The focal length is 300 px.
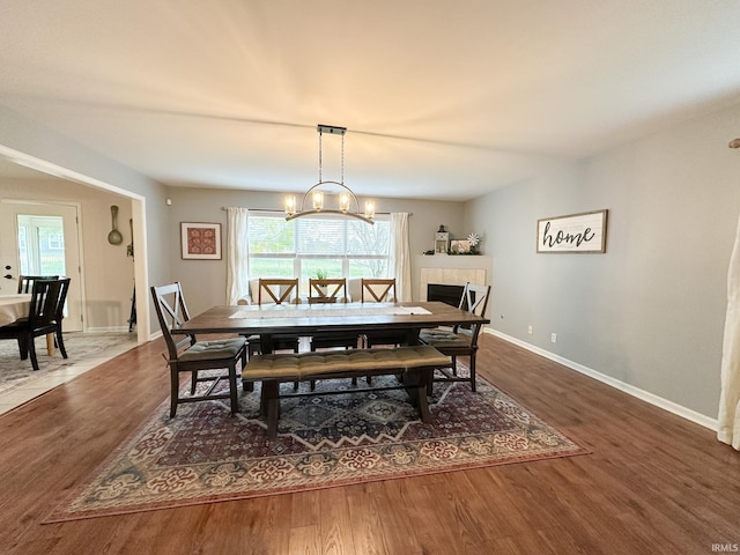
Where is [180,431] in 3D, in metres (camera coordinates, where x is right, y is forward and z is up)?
(-1.36, 2.16, -1.11)

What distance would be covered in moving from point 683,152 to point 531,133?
116 centimetres

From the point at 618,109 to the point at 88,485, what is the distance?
419cm

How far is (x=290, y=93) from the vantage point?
2.09 metres

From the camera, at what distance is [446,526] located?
142 centimetres

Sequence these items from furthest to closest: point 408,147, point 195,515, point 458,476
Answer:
1. point 408,147
2. point 458,476
3. point 195,515

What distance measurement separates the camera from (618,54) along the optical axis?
164 centimetres

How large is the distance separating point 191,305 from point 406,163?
13.9 feet

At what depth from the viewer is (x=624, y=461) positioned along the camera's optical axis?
1.86 metres

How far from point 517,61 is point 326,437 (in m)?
2.65

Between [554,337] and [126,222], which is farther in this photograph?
[126,222]

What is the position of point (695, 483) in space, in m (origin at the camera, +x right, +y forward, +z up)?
(1.81, 1.68, -1.15)

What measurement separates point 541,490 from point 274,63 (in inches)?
112

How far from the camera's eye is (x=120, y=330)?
4.94 meters

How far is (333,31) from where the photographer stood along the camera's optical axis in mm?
1534

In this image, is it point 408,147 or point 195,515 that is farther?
point 408,147

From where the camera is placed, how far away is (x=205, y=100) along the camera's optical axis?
2.19 meters

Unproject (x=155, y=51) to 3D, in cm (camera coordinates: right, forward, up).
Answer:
(-119, 167, 125)

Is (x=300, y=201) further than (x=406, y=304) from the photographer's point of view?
Yes

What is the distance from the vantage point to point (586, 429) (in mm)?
2213

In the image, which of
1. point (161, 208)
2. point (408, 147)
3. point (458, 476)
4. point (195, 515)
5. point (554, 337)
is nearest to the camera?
point (195, 515)

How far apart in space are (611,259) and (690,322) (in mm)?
851

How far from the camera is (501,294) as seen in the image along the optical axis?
4812 mm
